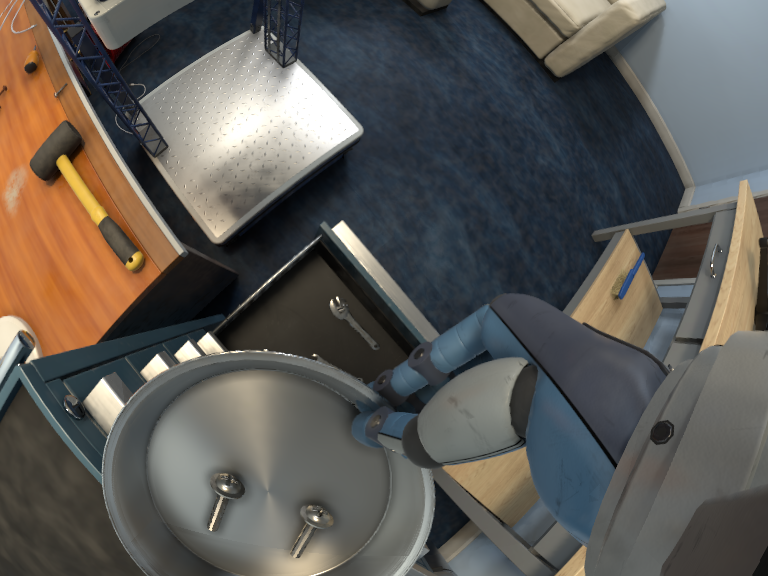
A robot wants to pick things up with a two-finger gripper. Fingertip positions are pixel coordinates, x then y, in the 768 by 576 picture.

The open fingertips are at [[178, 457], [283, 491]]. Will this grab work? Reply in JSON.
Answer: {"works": true}

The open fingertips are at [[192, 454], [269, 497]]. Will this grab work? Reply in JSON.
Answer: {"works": true}

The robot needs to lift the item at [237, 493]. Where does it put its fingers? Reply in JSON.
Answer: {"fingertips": [[177, 449], [281, 506]]}

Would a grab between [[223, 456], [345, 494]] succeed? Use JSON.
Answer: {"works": false, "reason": "slips"}

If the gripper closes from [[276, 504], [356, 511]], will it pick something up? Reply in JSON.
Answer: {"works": true}

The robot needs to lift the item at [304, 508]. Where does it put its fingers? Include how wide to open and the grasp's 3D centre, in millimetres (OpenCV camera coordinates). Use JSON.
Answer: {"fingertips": [[276, 504], [355, 513]], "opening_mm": 40, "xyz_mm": [-33, 110, 142]}

